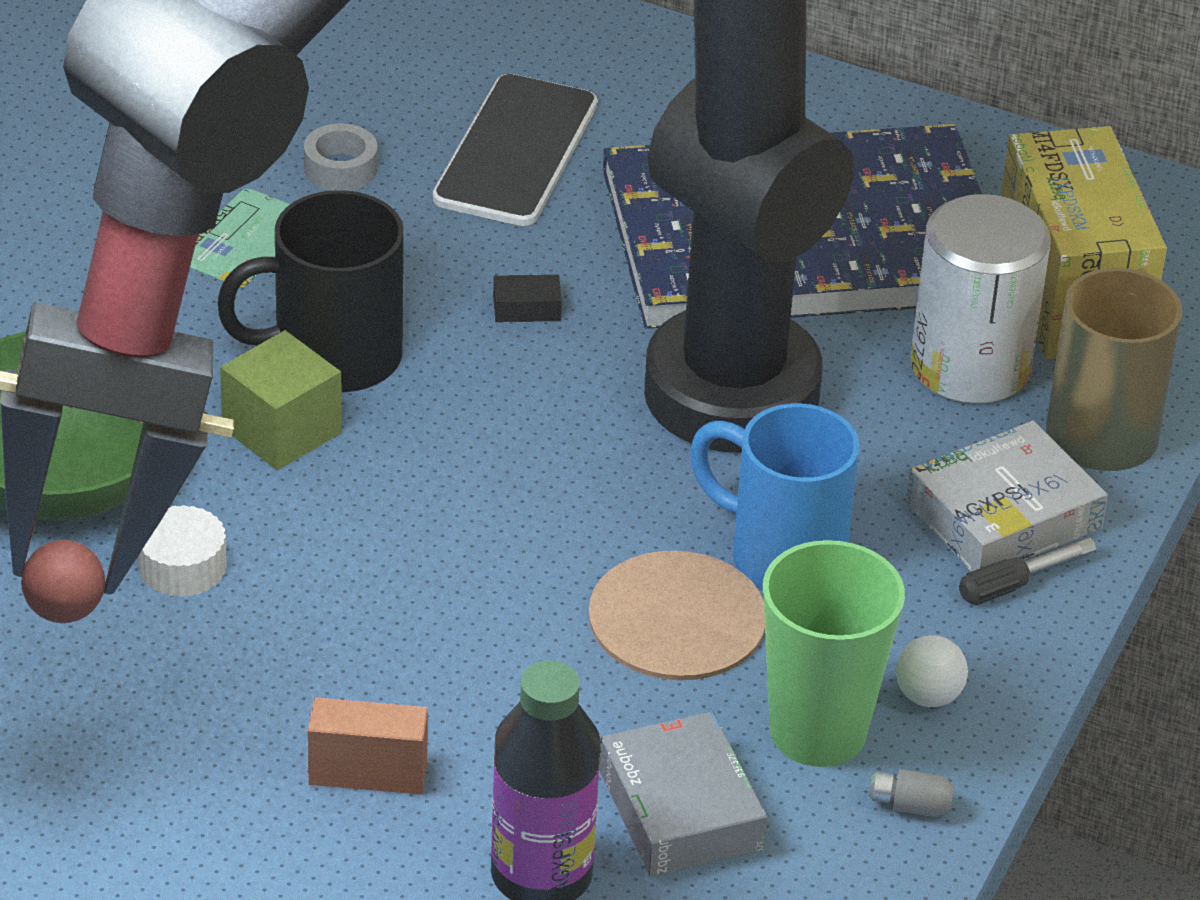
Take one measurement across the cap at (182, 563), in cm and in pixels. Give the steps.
True size ≈ 5.3 cm
Opposite edges: (163, 593), (213, 516)
Apparent size = sqrt((213 - 163)^2 + (593 - 516)^2) = 92 px
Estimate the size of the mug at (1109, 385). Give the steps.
True size ≈ 12.1 cm
Opposite edges: (1096, 469), (1129, 269)
Apparent size = sqrt((1129 - 1096)^2 + (469 - 269)^2) = 203 px
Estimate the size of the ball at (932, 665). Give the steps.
True size ≈ 3.9 cm
Opposite edges: (932, 635), (932, 706)
Apparent size = 706 - 635 = 71 px
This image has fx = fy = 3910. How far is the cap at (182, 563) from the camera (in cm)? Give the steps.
Distance = focal length * true size / apparent size = 3910 * 5.3 / 92 = 225.2 cm
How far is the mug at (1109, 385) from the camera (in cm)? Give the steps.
Distance = focal length * true size / apparent size = 3910 * 12.1 / 203 = 233.1 cm
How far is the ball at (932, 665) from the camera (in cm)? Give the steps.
Distance = focal length * true size / apparent size = 3910 * 3.9 / 71 = 214.8 cm
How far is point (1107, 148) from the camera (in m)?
2.433
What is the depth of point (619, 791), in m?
2.103
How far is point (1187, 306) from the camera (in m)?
2.451
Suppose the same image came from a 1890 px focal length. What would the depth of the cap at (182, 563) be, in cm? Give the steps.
Distance = focal length * true size / apparent size = 1890 * 5.3 / 92 = 108.9 cm
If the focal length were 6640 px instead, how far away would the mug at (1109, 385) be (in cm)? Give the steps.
Distance = focal length * true size / apparent size = 6640 * 12.1 / 203 = 395.8 cm
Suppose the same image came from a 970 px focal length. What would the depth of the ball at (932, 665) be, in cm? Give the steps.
Distance = focal length * true size / apparent size = 970 * 3.9 / 71 = 53.3 cm
